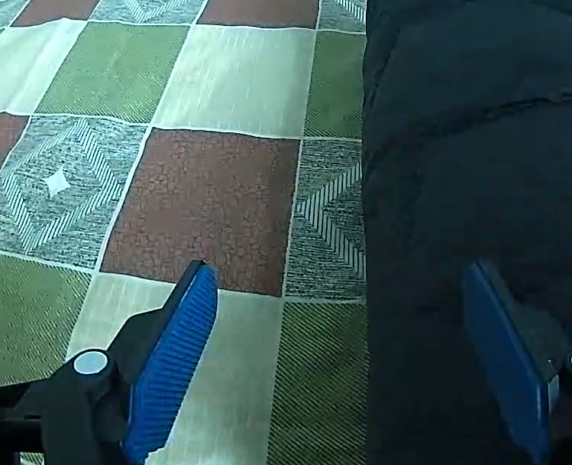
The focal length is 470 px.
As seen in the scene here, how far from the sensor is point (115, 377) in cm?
7.9

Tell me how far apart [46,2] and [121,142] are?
23.1 cm

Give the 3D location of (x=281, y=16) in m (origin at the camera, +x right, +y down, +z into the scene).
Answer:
(-0.006, -0.172, 0.352)

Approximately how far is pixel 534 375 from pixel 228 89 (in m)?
0.284

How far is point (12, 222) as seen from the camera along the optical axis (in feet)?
0.846

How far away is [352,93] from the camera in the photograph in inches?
12.10

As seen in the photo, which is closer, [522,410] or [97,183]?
[522,410]

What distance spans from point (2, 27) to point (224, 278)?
0.354 metres

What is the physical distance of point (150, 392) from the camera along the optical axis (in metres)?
0.081

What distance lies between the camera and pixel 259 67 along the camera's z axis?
0.323 metres

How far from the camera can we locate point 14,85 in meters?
0.323

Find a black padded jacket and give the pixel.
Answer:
(571, 154)

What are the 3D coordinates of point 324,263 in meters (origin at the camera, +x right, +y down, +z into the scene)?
(0.020, 0.016, 0.241)

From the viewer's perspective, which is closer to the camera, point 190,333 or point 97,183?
point 190,333

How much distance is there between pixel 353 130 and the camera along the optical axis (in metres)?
0.290

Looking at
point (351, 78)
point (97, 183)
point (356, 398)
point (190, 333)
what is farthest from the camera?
point (351, 78)

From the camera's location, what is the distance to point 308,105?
11.94 inches

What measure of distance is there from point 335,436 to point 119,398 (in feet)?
0.461

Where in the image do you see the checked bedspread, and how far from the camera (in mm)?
[113,86], 319 mm
